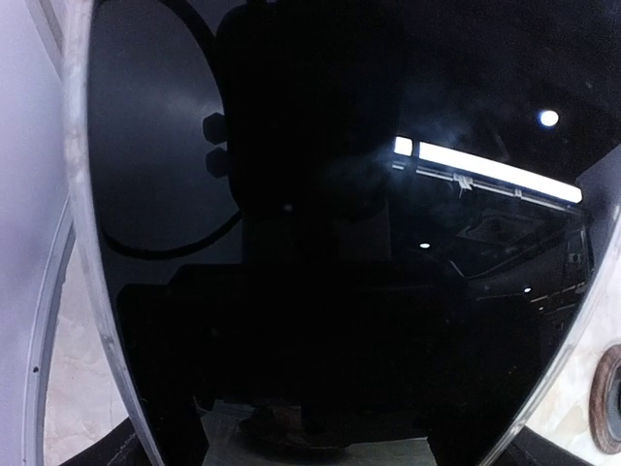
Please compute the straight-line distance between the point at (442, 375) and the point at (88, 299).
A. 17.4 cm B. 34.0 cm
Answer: A.
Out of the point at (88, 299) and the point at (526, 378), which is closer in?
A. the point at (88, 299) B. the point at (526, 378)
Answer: B.
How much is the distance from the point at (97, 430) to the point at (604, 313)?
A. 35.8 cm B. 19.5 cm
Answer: A.
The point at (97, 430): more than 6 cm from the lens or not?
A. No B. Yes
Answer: B.
